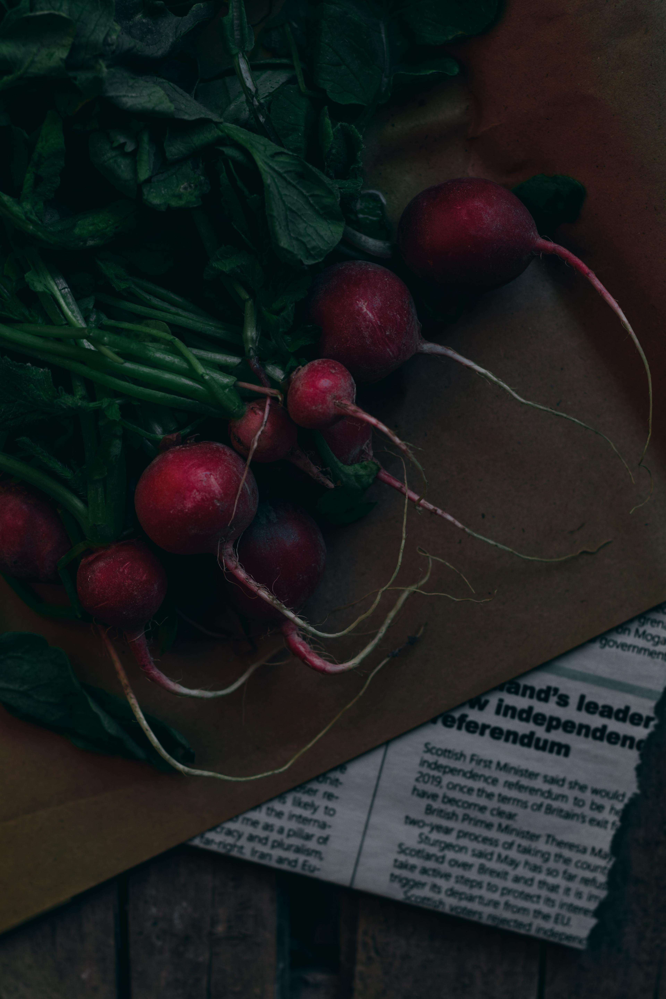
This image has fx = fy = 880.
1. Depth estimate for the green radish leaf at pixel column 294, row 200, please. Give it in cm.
17.8 cm.
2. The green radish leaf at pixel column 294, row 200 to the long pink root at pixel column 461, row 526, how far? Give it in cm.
7.8 cm.
